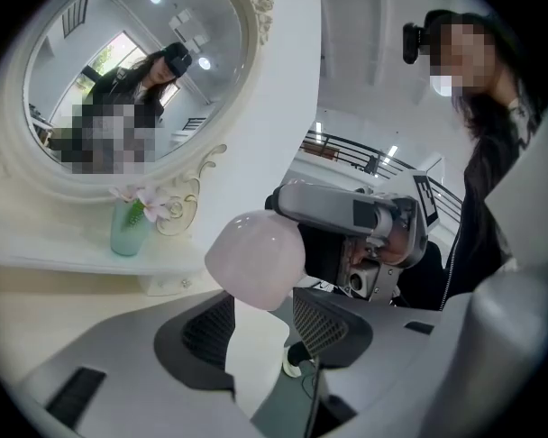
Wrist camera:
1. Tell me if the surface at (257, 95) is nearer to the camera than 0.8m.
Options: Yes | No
Yes
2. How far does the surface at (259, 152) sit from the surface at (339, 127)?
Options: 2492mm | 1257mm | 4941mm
4941mm
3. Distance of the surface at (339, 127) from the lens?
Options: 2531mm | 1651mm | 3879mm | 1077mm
3879mm
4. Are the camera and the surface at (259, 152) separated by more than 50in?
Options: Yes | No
No
